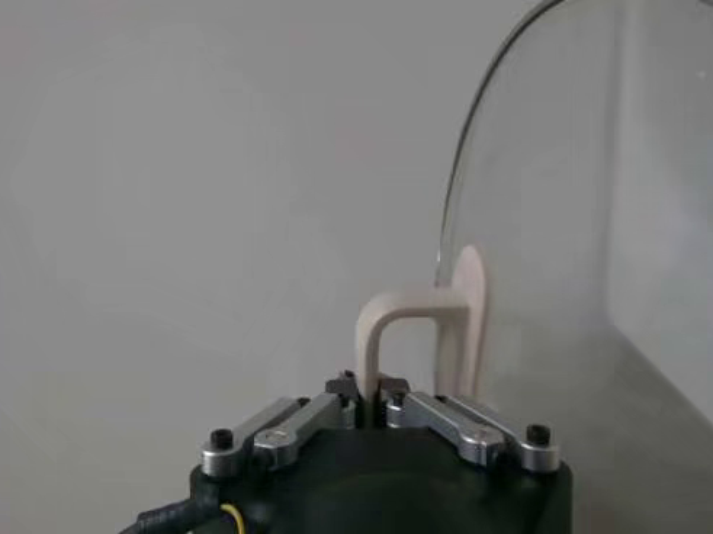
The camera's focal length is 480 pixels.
> What depth would a depth sensor at the camera report for the point at (x=565, y=285)?
Options: 66 centimeters | 28 centimeters | 43 centimeters | 102 centimeters
66 centimeters
> Tell me the distance between the camera and the point at (x=375, y=55).
Options: 56 centimeters | 92 centimeters
56 centimeters
> Find the depth of the point at (x=659, y=356).
Options: 412 centimeters | 208 centimeters | 105 centimeters | 53 centimeters
53 centimeters
> Could you estimate how far the point at (x=73, y=93) is from the camera?
Options: 41 centimeters | 89 centimeters | 133 centimeters | 60 centimeters
60 centimeters
